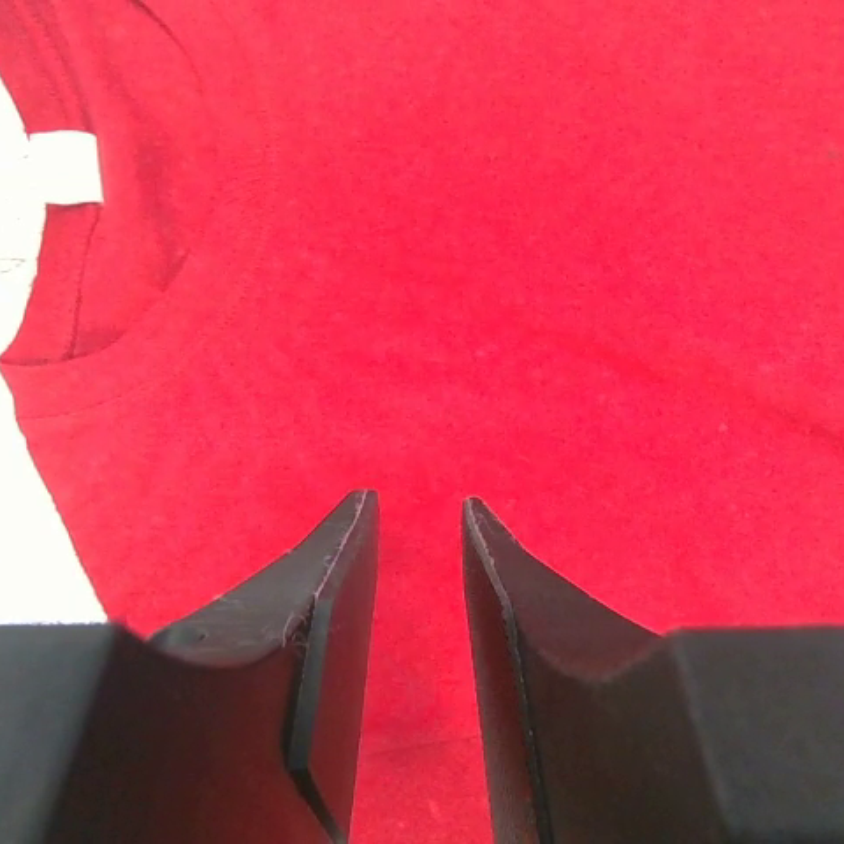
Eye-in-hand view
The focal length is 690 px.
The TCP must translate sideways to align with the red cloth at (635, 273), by 0.071 m right.
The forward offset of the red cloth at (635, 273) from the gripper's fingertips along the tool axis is 0.102 m.
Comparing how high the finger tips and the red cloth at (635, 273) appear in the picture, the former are lower.
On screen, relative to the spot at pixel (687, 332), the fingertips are lower.
